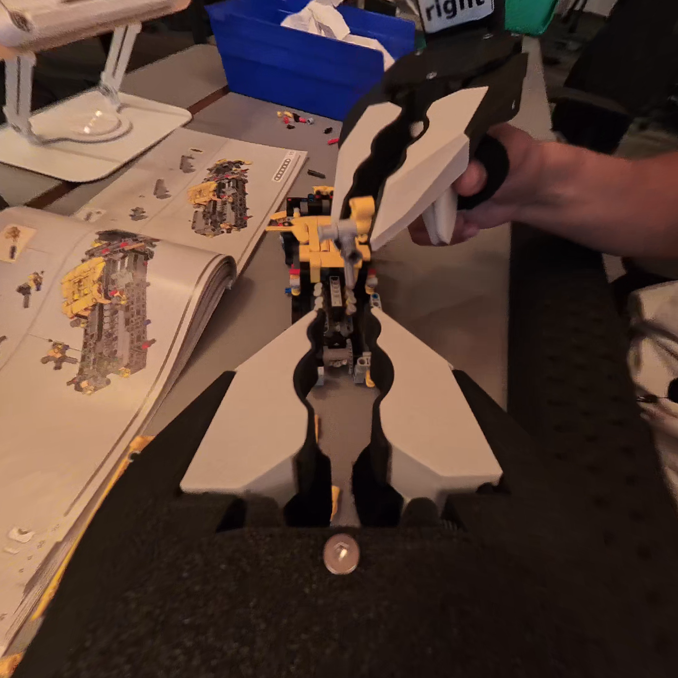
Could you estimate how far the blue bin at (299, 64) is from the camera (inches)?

18.6 in

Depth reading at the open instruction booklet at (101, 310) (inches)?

9.7 in

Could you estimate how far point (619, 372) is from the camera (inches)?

9.9 in

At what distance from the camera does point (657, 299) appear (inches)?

12.3 in

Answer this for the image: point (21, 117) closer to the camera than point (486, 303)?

no

